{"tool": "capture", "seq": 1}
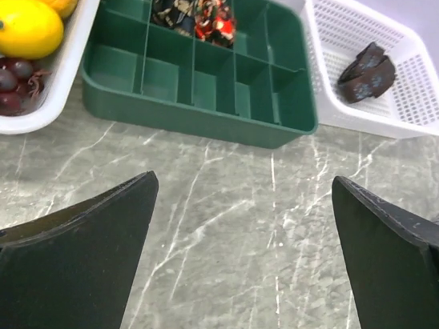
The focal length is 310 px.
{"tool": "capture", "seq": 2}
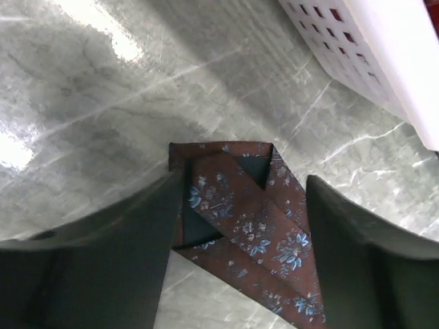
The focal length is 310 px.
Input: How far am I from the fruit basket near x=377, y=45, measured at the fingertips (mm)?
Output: 93
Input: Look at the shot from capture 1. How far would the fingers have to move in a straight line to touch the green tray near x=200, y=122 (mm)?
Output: 250
